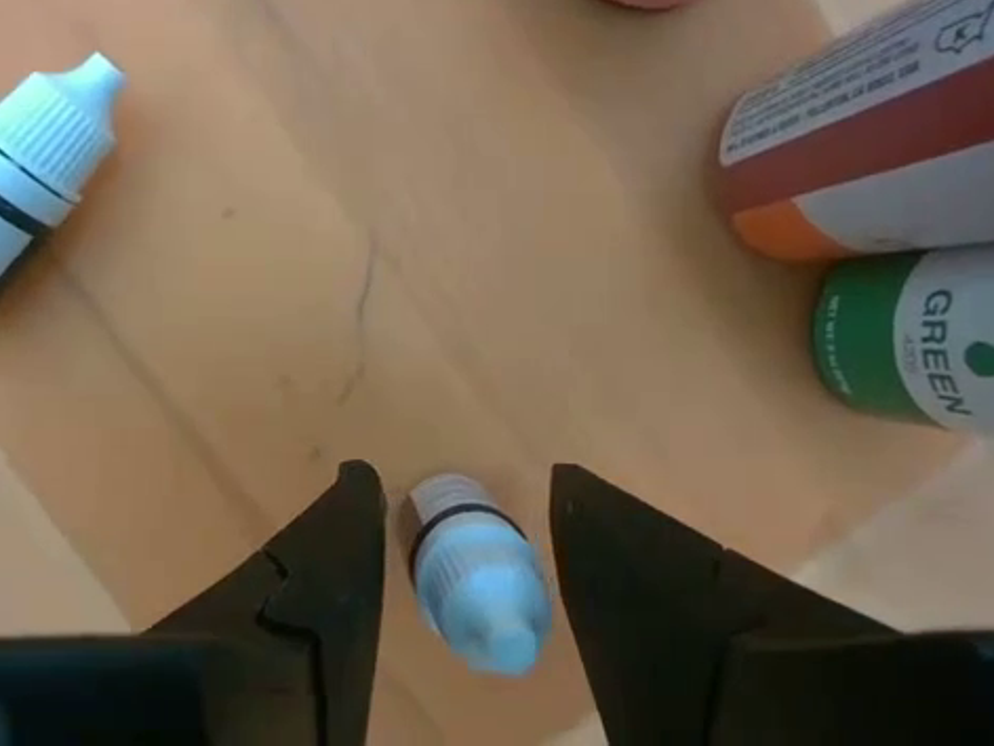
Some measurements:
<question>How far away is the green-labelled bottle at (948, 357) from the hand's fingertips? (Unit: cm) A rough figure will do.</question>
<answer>7 cm</answer>
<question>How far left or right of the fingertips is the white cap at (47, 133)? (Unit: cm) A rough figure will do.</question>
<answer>Left by 6 cm</answer>
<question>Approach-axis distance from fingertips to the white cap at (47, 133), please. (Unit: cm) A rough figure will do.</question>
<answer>1 cm</answer>
